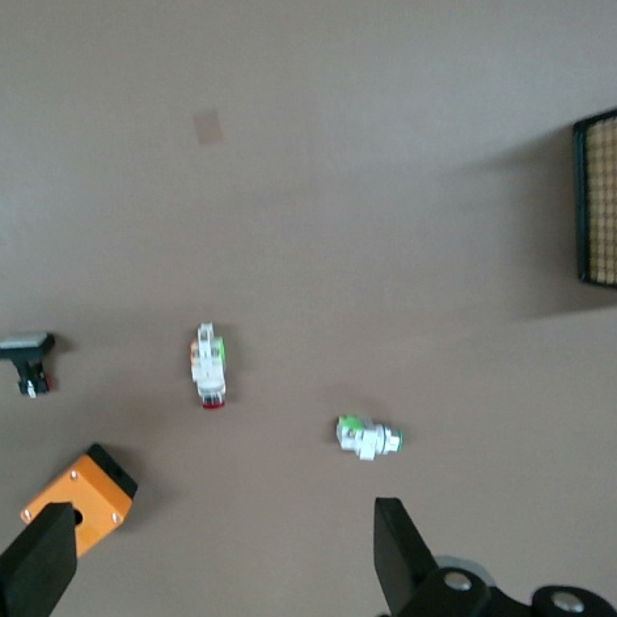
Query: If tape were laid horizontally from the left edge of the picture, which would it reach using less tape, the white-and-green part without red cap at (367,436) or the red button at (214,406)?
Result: the red button
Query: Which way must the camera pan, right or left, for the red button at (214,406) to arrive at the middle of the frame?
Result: left
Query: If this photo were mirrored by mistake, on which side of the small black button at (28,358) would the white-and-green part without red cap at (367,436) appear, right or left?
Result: left
